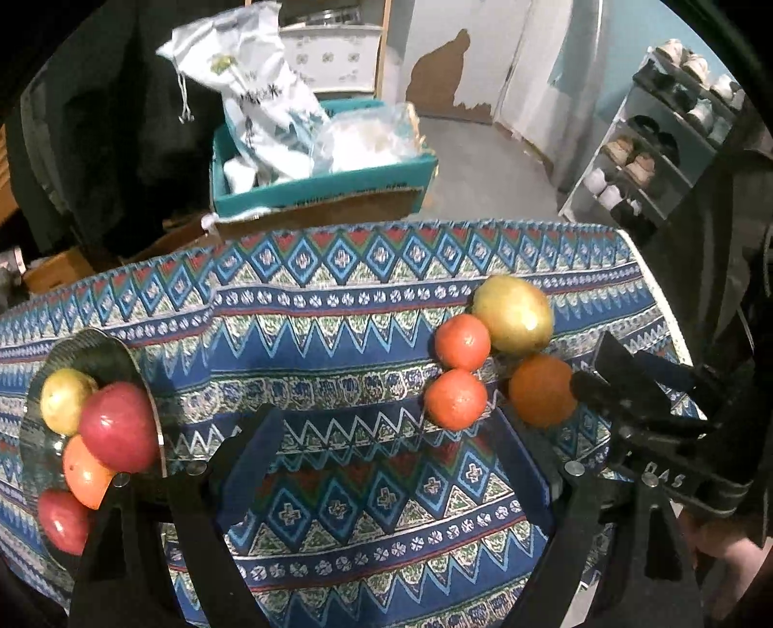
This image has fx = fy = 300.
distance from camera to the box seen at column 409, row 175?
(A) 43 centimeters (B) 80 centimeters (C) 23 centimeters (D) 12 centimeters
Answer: A
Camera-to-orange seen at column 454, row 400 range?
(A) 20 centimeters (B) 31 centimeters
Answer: A
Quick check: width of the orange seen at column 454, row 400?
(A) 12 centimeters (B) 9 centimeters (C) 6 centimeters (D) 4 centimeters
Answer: D
